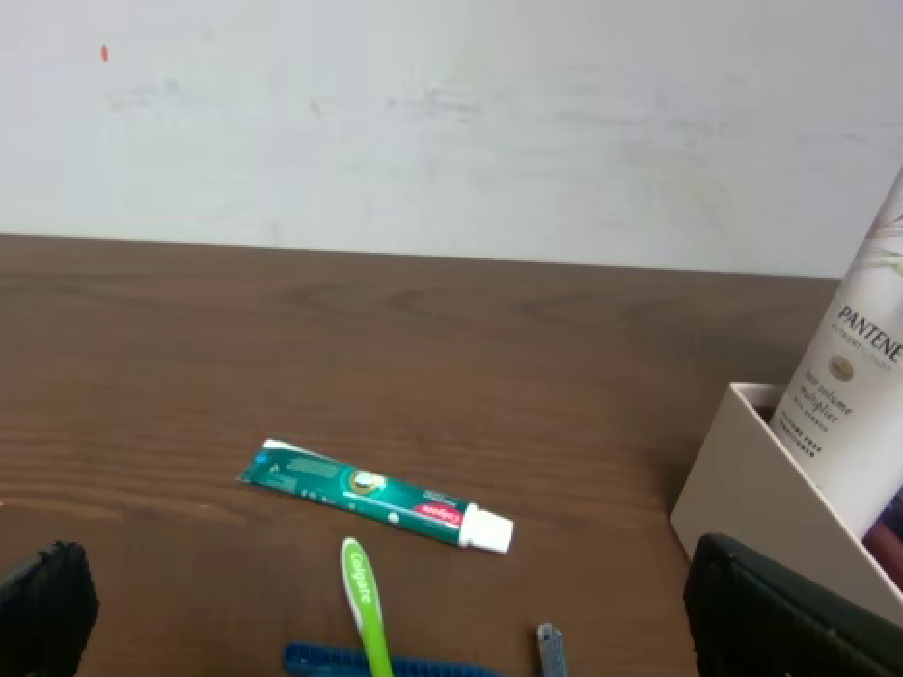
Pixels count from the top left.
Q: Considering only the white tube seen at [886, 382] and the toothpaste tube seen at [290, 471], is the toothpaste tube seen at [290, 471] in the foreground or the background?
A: The background
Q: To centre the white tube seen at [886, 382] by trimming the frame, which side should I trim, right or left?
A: Left
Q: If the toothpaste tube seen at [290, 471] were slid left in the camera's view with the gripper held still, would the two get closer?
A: No
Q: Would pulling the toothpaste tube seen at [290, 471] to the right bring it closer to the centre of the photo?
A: Yes
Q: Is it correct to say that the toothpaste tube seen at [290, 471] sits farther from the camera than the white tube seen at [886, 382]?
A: Yes
